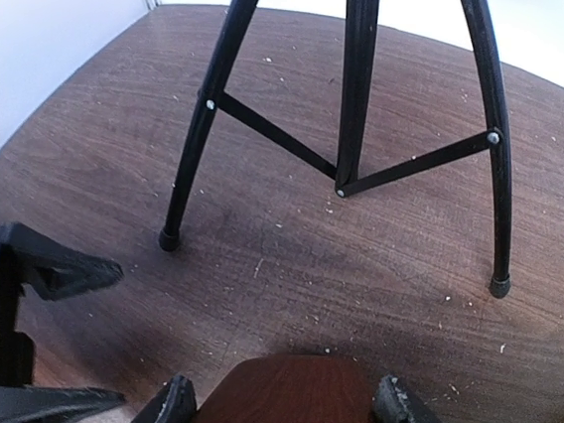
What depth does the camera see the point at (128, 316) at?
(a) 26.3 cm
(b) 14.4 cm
a

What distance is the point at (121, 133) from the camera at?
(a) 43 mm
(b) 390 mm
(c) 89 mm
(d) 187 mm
b

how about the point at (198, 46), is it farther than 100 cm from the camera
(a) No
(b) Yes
a

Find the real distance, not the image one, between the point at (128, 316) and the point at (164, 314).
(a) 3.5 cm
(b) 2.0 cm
a

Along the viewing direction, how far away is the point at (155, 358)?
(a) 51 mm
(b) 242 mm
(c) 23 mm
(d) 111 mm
b

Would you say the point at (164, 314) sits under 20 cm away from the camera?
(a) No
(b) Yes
a

